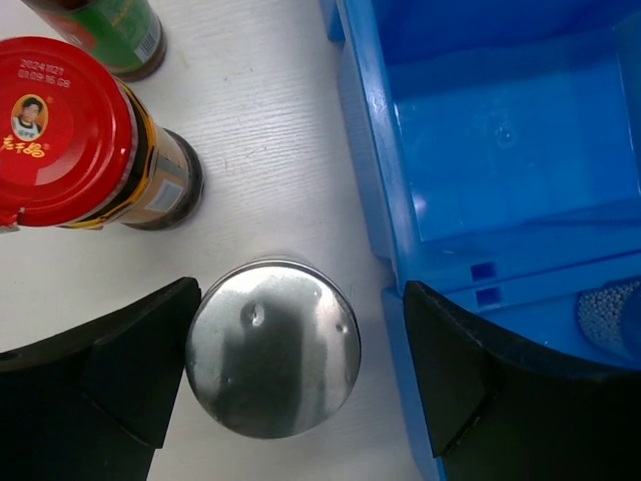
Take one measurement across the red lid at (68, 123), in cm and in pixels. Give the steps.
True size ≈ 6.1 cm
Opposite edges: (68, 44), (68, 221)
Size in pixels = 221 - 44 = 177 px
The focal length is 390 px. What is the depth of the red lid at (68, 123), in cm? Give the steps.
Depth = focal length · true size / size in pixels = 390 · 6.1 / 177 = 13.4 cm
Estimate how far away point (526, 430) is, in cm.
6.3
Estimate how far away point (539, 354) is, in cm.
7.8
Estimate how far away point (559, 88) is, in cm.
27.9
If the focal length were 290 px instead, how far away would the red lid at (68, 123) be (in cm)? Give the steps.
Depth = focal length · true size / size in pixels = 290 · 6.1 / 177 = 10.0 cm
